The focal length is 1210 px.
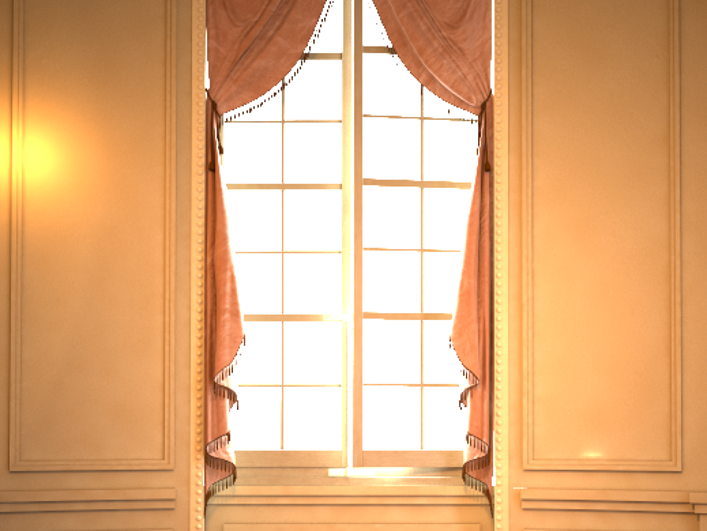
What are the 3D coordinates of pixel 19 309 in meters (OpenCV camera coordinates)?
(-1.43, 0.20, 5.27)

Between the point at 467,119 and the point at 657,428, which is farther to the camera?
the point at 467,119

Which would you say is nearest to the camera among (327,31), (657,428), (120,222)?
(657,428)

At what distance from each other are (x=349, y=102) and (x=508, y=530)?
2.14 meters

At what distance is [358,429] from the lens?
5515 mm

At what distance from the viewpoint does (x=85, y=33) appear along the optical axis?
554cm

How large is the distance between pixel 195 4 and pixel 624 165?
6.77 ft

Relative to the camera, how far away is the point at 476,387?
17.5ft

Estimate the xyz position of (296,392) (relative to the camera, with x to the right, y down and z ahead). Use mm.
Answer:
(-269, 600, 5681)

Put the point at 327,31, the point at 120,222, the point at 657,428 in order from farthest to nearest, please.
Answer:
the point at 327,31 → the point at 120,222 → the point at 657,428

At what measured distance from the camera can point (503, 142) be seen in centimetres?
550

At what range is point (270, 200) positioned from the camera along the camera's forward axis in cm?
581

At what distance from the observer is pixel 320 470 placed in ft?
18.4

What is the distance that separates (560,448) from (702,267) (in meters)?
0.99

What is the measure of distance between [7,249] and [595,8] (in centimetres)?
277

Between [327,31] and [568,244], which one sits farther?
[327,31]

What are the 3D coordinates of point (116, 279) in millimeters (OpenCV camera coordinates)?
(-1046, 69, 5431)

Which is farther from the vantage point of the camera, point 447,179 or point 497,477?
point 447,179

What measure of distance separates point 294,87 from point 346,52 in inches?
11.7

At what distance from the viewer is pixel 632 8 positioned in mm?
5380

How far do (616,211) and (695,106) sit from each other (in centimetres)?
55

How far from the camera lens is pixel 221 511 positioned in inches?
222

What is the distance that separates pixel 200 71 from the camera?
5620 mm
